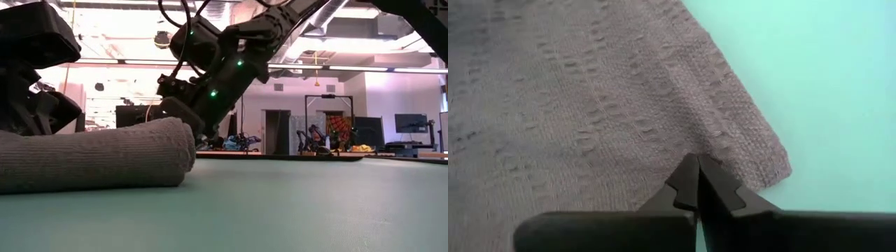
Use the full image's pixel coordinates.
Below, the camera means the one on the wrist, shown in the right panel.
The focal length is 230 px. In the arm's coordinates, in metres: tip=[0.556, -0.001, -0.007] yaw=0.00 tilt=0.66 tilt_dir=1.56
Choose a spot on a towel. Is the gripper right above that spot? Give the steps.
Towel: at (587, 105)
Going straight down, the gripper lands at: (694, 164)
Gap right in the picture ~ -0.053 m
Gap up in the picture ~ 0.029 m
Picture right, in the arm's axes = (cos(yaw), sin(yaw)) = (cos(0.00), sin(0.00)) = (1.000, 0.000)
Picture up, in the arm's axes = (-sin(yaw), cos(yaw)) = (0.000, 1.000)
Move = gap right * picture right + gap up * picture up = -0.053 * (1.000, 0.000) + 0.029 * (0.000, 1.000) = (-0.053, 0.029) m
Goal = tip + move = (0.556, -0.001) + (-0.053, 0.029) = (0.503, 0.028) m
Distance to move = sqrt((-0.053)**2 + 0.029**2) = 0.060 m
Lined up (within 0.02 m)? 0.060 >= 0.02, so no
